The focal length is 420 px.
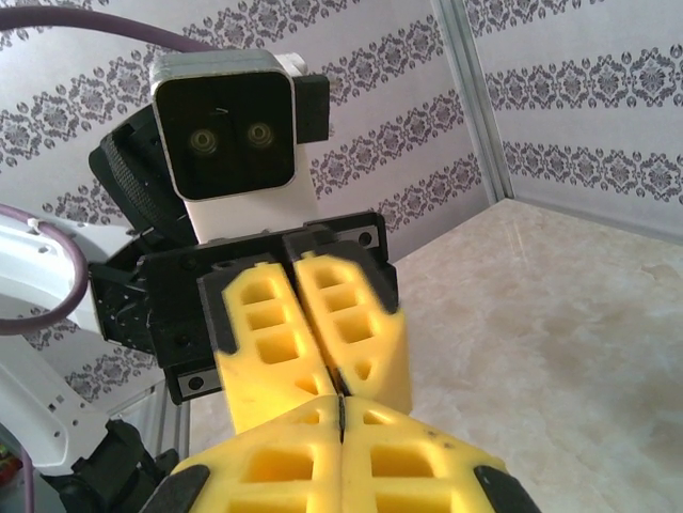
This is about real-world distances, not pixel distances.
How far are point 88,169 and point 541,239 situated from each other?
0.73m

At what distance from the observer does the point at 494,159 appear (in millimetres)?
852

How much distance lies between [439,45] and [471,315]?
1.649 feet

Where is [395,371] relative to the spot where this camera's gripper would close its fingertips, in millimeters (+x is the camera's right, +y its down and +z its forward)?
(14, -6, 19)

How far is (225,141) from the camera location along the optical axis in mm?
143

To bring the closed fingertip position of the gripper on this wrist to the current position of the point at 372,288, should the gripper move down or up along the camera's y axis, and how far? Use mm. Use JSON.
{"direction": "up", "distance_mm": 27}

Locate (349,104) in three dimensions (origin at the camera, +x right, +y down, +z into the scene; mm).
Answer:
(14, -280, 749)

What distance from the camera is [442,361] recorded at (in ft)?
1.78

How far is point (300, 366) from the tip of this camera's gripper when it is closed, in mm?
19

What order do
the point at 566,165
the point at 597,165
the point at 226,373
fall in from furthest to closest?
the point at 566,165 > the point at 597,165 > the point at 226,373

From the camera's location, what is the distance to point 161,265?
14.6 centimetres

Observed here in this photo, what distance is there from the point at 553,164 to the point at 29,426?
815 mm

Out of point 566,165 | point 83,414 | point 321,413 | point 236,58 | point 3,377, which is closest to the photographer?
point 321,413

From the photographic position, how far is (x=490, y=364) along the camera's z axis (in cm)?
50.4

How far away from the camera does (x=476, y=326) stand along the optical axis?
1.869ft

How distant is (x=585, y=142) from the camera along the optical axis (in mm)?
643

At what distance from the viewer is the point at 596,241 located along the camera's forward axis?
2.023 ft

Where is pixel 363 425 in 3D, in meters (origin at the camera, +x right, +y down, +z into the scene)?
(0.004, 0.030, 0.077)

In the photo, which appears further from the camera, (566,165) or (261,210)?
(566,165)

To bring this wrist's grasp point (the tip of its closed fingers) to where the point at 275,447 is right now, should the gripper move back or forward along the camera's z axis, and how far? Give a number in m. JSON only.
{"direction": "back", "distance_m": 0.023}

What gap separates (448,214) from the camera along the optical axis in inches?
34.82

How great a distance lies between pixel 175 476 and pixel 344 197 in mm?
755

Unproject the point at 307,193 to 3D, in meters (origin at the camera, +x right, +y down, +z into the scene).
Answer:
(-0.014, -0.028, 0.173)

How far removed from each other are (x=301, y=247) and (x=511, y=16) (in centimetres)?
68.2

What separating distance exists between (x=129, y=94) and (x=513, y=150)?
679 millimetres

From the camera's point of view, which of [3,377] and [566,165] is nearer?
[3,377]

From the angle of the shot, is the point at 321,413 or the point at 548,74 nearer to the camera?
the point at 321,413
